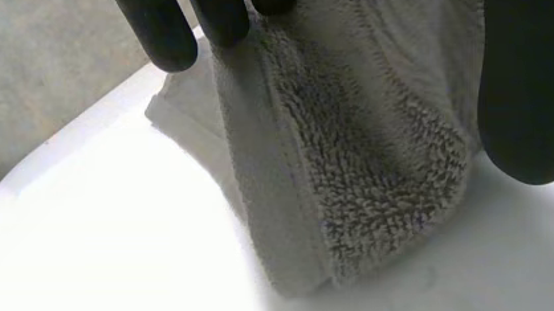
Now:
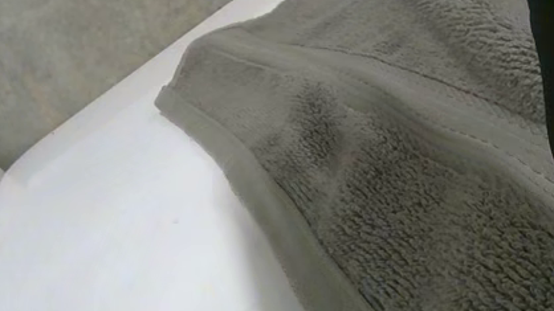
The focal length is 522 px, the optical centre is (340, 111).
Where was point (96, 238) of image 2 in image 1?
[85, 260]
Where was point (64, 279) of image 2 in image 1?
[51, 307]
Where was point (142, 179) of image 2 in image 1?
[134, 194]
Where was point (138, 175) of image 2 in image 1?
[131, 190]
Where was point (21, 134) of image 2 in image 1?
[15, 144]
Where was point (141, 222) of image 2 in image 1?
[132, 244]
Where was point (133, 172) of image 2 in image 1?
[125, 187]
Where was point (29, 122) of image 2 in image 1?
[22, 131]
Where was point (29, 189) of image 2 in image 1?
[21, 203]
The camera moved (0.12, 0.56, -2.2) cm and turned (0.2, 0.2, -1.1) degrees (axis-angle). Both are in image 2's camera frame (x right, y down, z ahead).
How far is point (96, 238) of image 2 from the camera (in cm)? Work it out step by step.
Same point in image 1: (85, 260)
Lens distortion: small
Without the rotation = (85, 260) rotated by (-0.2, -0.2, 1.1) degrees = (80, 257)
Parallax in y = 257 - 238 = 19 px
Pixels from centre = 257 - 111 = 146 px
Depth = (focal length · move down - pixels from centre · move ahead) / parallax = (522 · 0.56 - 146 · (-2.2)) / 19 = (292.32 - (-321.2)) / 19 = 613.52 / 19 = 32.3 cm
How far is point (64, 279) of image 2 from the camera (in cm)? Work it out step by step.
Same point in image 1: (51, 307)
Lens distortion: small
Without the rotation = (51, 307) rotated by (-0.2, -0.2, 1.1) degrees = (44, 304)
Parallax in y = 304 - 279 = 25 px
Pixels from centre = 304 - 111 = 193 px
Depth = (focal length · move down - pixels from centre · move ahead) / parallax = (522 · 0.56 - 193 · (-2.2)) / 25 = (292.32 - (-424.6)) / 25 = 716.92 / 25 = 28.7 cm
